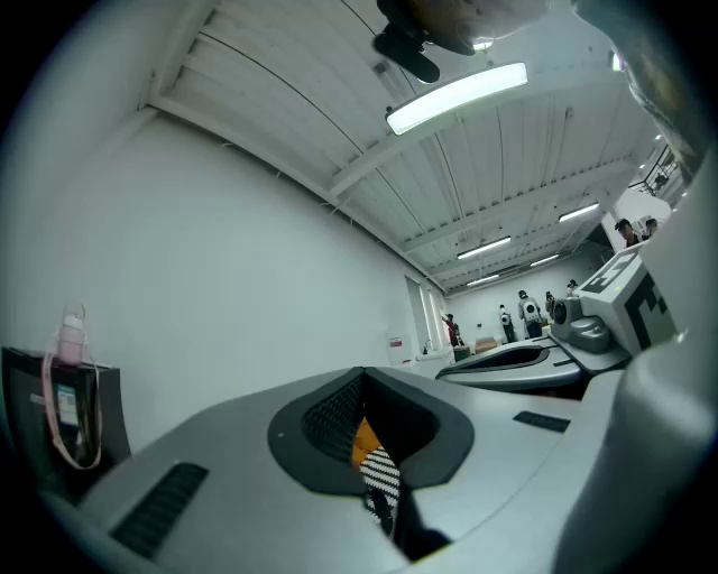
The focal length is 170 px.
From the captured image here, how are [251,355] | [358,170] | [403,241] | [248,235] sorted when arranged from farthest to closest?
[403,241], [358,170], [248,235], [251,355]

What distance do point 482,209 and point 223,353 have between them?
357.0 centimetres

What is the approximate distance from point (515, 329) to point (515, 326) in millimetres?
68

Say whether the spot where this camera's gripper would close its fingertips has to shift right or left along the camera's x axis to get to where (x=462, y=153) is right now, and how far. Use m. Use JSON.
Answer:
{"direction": "right", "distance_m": 1.123}

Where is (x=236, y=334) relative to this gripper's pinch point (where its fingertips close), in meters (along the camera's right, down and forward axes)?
(-0.705, 0.215, 0.691)

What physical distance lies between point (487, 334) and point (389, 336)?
170.49 inches

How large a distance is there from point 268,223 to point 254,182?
41.7 cm

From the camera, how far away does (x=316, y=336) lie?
1.25 metres

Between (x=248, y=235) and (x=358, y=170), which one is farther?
(x=358, y=170)

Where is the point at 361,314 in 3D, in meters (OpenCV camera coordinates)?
(0.006, 0.299, 1.794)

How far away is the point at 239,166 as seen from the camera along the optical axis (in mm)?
1043

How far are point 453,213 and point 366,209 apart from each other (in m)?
1.45

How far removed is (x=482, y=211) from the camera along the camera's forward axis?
230.7 centimetres

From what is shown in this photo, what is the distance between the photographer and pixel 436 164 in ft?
5.25

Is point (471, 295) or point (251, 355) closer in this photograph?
point (251, 355)

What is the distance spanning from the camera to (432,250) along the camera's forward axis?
342.7cm

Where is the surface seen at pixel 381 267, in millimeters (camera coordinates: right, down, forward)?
(321, -298, 2588)

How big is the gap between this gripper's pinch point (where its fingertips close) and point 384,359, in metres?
1.95

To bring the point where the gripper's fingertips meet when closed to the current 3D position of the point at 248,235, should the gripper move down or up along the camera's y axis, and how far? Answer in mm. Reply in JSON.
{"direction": "up", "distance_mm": 405}

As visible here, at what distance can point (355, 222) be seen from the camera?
2.32 m

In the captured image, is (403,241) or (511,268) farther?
(511,268)

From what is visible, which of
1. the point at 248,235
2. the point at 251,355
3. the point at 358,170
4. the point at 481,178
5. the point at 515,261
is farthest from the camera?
the point at 515,261

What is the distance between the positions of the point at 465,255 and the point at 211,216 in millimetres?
3780

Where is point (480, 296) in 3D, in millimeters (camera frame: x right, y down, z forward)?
(3655, 304, 4560)

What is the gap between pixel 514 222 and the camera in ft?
8.29

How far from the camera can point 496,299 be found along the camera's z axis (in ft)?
14.17

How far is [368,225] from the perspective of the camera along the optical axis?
2217 mm
